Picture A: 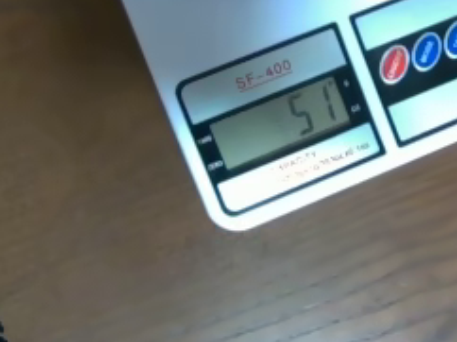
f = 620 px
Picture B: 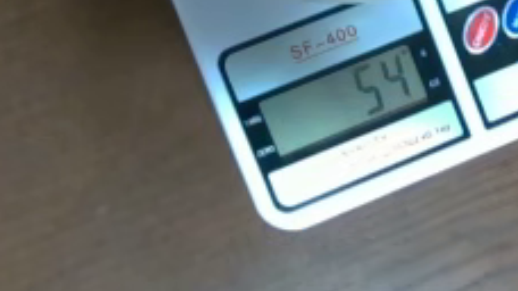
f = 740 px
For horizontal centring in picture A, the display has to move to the left.
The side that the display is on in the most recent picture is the right.
